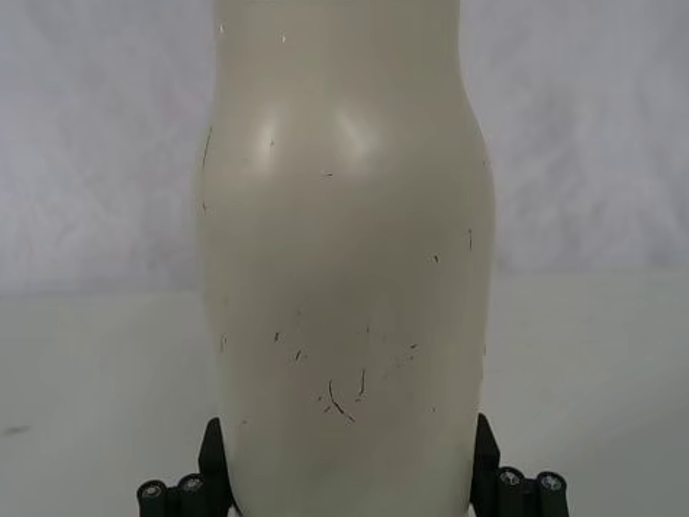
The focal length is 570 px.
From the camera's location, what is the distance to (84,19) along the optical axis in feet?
1.486

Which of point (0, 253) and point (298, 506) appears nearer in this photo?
point (298, 506)

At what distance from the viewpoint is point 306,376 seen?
120 mm

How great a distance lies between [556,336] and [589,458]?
0.100 meters

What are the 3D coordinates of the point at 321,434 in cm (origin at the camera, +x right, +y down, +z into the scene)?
(-0.5, 3.9, 12.6)

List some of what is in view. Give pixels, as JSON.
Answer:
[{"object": "thermos", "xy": [343, 285]}]

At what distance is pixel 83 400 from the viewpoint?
1.285 ft

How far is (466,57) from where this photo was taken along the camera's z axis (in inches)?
16.42

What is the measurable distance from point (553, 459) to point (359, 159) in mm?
231

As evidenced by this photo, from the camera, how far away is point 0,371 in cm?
44.5

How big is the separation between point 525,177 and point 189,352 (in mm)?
292

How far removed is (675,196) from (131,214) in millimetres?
467

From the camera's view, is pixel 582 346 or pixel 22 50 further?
pixel 22 50

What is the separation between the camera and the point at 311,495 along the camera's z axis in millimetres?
134

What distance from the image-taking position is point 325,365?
0.118 meters

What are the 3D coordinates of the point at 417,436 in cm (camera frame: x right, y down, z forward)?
(1.6, 4.0, 13.0)

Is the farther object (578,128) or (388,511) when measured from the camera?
(578,128)

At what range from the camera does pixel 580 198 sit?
1.489 ft
